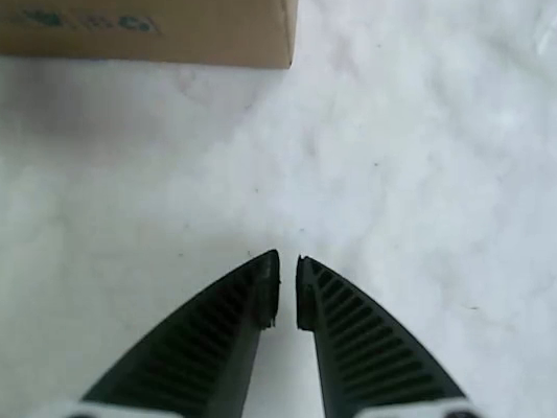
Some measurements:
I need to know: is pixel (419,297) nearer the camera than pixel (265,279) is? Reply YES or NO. NO.
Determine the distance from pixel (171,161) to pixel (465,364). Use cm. 11.5
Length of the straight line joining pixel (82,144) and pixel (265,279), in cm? 8.8
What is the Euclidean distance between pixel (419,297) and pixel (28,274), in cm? 12.9
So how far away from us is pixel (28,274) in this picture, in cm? 16.3
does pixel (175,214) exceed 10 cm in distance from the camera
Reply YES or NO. YES.
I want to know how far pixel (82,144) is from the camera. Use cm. 16.7
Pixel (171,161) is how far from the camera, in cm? 16.3
